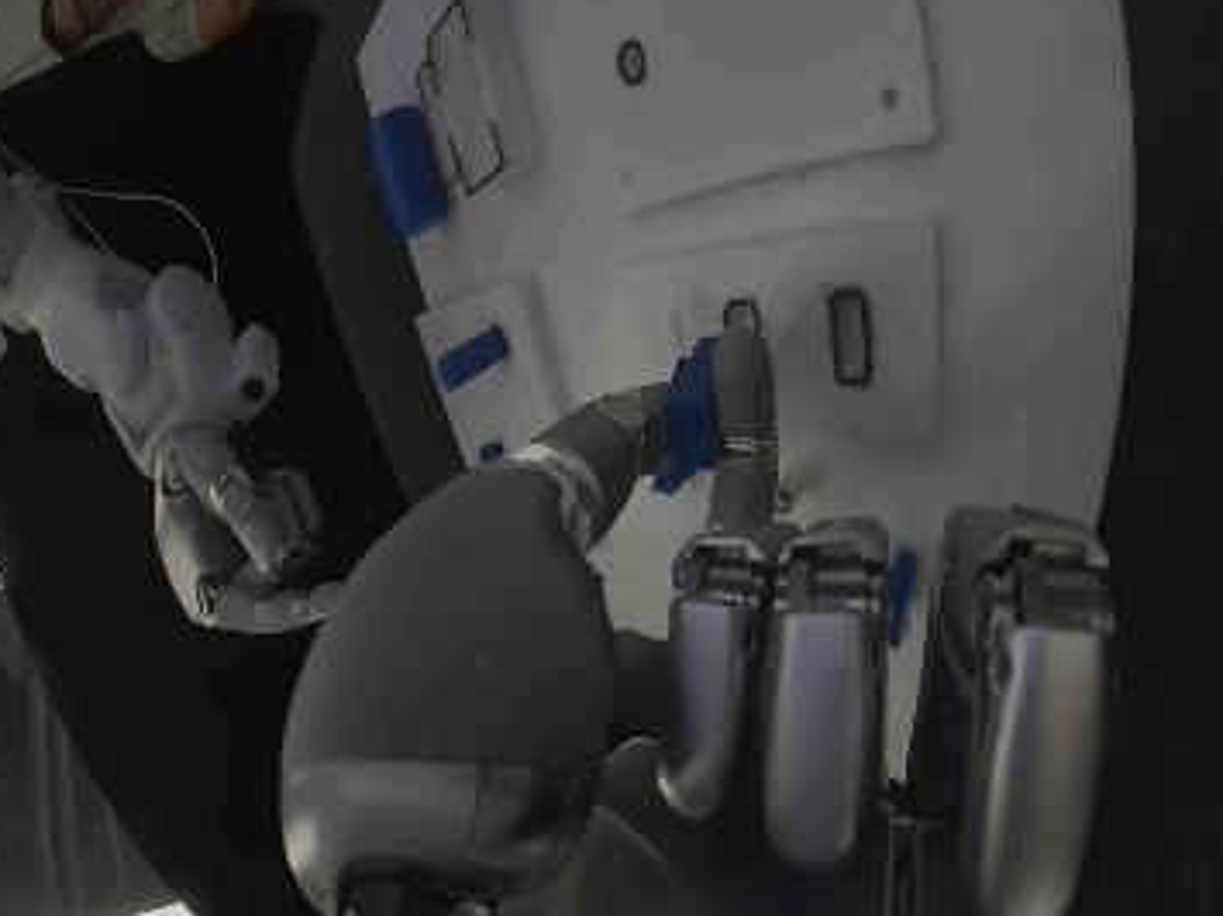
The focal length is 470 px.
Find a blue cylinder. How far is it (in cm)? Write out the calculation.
Pixel: (415, 198)
Endpoints: (388, 111), (424, 230)
Size in pixels = sqrt((424 - 388)^2 + (230 - 111)^2) = 124 px
Physical size: about 6.0 cm
Distance from the camera = focal length * physical size / size in pixels = 470 * 6.0 / 124 = 22.7 cm
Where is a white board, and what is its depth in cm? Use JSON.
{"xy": [511, 404], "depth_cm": 26.0}
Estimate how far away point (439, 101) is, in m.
0.189
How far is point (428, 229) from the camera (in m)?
0.266
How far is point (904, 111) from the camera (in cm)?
8.8
